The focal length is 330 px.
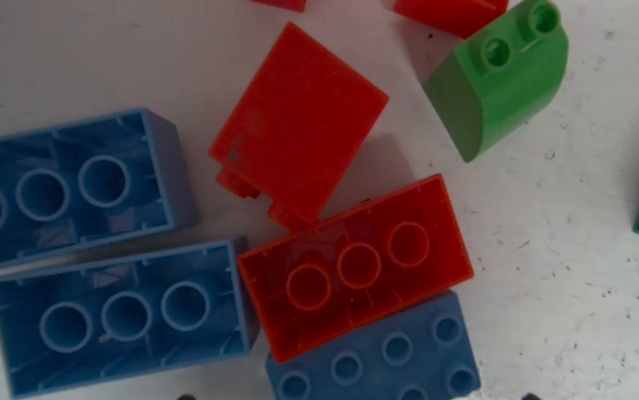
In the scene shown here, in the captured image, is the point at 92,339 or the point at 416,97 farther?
the point at 416,97

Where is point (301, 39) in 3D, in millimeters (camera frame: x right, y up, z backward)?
(-4, 38, -87)

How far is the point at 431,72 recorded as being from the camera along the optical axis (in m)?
0.118

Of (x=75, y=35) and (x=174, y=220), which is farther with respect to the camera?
(x=75, y=35)

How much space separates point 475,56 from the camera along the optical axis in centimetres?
8.8

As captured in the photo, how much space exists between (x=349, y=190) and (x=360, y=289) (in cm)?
3.3

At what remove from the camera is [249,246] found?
11.8 cm

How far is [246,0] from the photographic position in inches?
4.69

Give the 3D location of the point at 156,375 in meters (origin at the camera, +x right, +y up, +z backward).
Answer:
(-0.056, -0.058, -0.118)

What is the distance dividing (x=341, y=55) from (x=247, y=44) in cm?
3.2

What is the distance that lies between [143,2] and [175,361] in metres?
0.107

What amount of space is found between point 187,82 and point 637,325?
7.57 inches

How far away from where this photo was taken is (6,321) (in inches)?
3.73

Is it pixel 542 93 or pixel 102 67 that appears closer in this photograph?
pixel 542 93

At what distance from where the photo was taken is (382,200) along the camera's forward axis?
9.4 centimetres

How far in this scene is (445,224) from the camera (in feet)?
0.314

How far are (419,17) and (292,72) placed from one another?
0.056 metres

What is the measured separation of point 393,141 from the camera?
0.118m

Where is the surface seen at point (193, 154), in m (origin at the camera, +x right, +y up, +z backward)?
(-0.042, 0.014, -0.118)

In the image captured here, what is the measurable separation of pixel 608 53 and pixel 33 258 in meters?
0.199

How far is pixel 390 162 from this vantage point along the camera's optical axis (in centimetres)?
11.8
